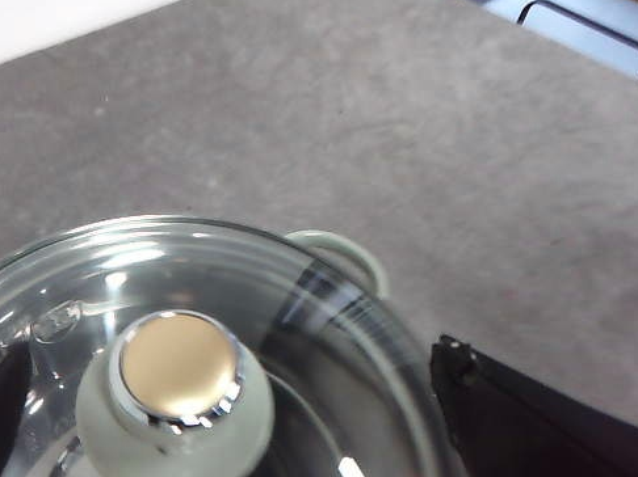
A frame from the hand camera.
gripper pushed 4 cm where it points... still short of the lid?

Yes

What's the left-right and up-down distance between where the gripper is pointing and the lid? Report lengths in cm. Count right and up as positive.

[-0.2, -5.2]

